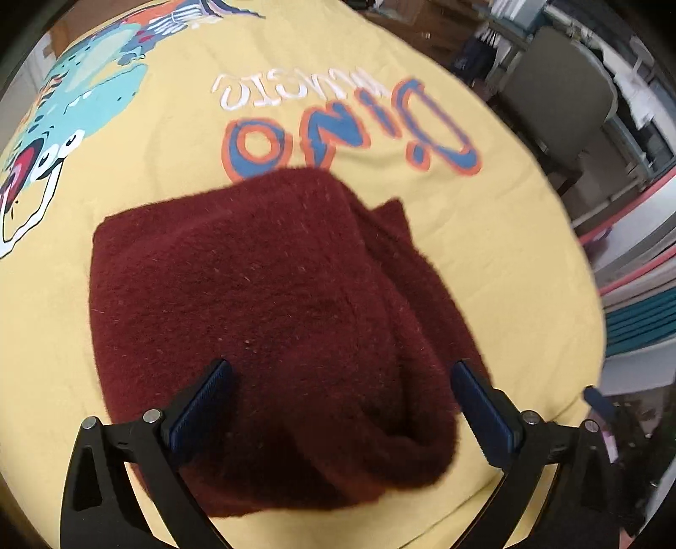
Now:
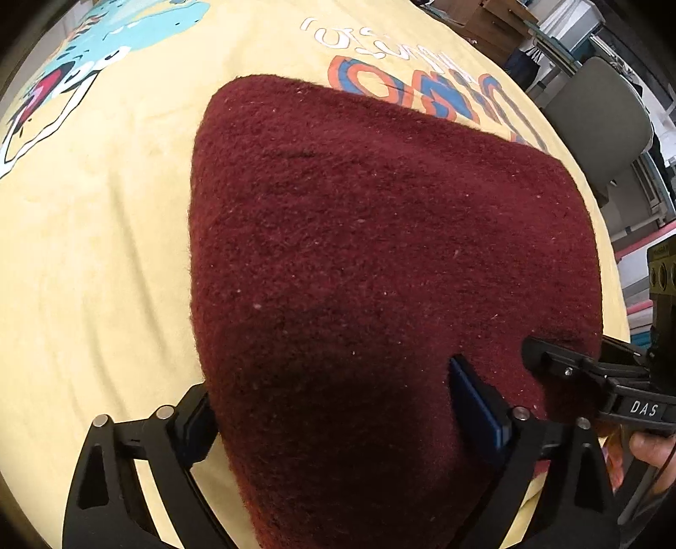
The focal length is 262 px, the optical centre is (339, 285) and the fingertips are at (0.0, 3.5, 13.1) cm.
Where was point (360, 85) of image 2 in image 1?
[244, 151]
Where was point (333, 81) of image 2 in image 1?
[224, 152]
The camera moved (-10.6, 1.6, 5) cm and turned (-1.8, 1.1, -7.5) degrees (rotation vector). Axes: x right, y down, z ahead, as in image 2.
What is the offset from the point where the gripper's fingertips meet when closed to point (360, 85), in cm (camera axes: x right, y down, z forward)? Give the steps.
Match in image 1: (244, 151)
Lens distortion: too large to triangulate
Estimated depth ≈ 18.5 cm
Right of the camera ≈ 1.9 cm
Down from the camera ≈ -18.0 cm
From the fingertips = (right, down, depth) − fingertips = (1.9, -18.0, 18.5) − (0.0, 3.5, 13.1) = (1.9, -21.5, 5.4) cm
Between the fingers? no
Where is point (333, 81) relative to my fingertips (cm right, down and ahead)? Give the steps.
Match in image 1: (224, 152)
Lens distortion: too large to triangulate
Estimated depth ≈ 17.9 cm
Right of the camera ≈ -0.5 cm
Down from the camera ≈ -18.0 cm
From the fingertips = (right, down, depth) − fingertips = (-0.5, -18.0, 17.9) − (0.0, 3.5, 13.1) = (-0.5, -21.5, 4.8) cm
Between the fingers? no
